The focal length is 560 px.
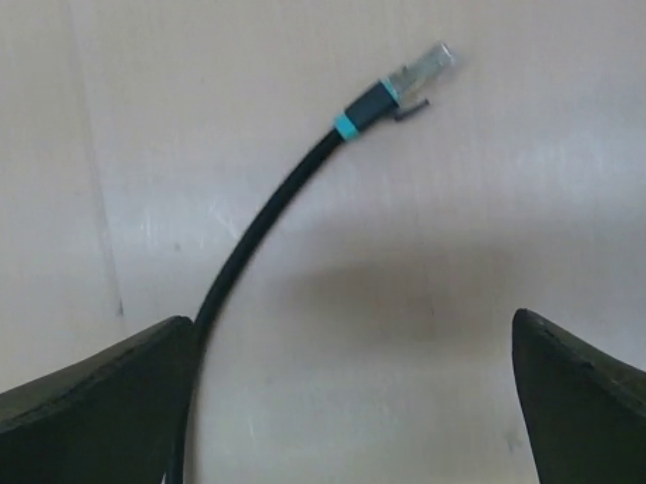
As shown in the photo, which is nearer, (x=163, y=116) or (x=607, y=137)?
(x=607, y=137)

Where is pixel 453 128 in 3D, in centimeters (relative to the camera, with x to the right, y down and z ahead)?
(4.4, -3.8, 18.6)

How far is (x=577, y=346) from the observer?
0.110m

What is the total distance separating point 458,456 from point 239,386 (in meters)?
0.084

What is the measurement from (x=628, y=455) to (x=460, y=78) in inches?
5.44

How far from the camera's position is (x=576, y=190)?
181mm

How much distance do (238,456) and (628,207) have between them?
16.6cm

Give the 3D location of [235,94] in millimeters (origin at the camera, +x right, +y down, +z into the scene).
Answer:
(-30, -51, 198)

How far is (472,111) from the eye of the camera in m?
0.184

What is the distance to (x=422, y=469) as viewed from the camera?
19.9 cm

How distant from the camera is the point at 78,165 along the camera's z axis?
0.211m

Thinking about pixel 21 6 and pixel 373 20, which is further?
pixel 21 6

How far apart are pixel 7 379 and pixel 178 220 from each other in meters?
0.095

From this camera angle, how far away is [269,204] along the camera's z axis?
198mm

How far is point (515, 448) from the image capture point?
7.56 inches

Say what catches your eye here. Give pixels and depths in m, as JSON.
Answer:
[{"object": "plug", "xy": [418, 69], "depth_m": 0.186}]

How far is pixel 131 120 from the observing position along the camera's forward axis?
206mm
